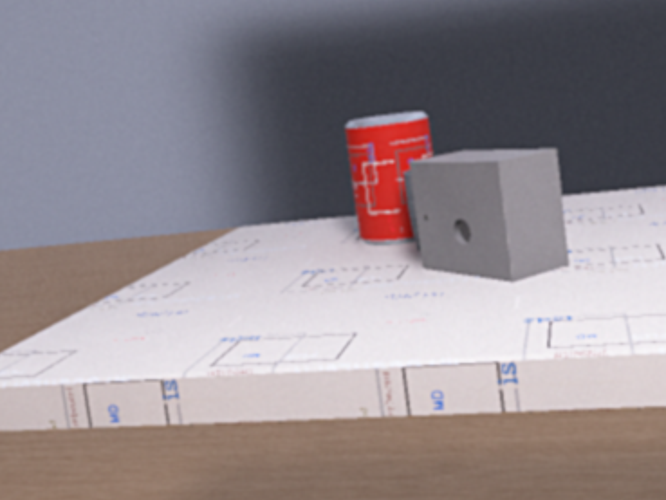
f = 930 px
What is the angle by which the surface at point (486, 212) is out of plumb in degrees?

0

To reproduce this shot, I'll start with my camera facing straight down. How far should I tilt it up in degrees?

80

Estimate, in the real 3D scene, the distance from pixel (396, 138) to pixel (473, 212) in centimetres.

17.7

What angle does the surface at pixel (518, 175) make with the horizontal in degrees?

90

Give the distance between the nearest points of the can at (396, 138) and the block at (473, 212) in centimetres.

9.3

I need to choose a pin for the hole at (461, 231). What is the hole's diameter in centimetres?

1.8

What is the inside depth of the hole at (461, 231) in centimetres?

0.6

